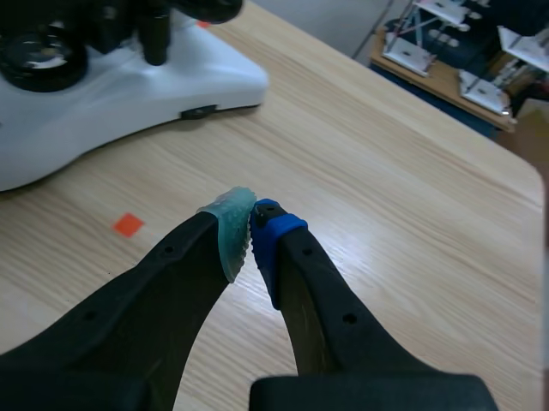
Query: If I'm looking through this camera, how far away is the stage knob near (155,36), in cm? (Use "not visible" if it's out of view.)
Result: About 25.2cm.
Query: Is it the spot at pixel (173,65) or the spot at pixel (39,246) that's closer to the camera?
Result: The spot at pixel (39,246).
